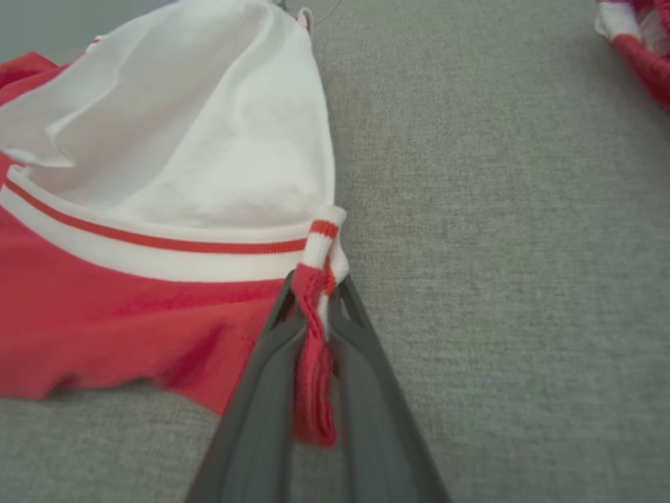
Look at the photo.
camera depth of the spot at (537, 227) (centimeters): 11.4
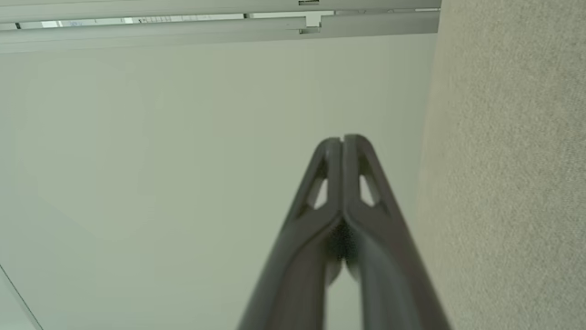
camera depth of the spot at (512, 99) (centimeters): 26.4
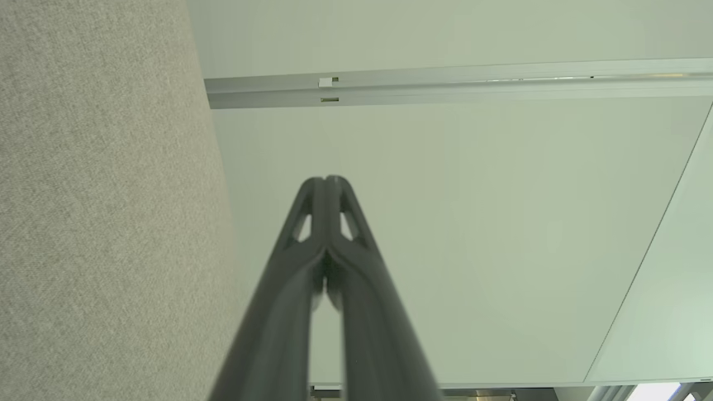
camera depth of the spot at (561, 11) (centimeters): 69.0
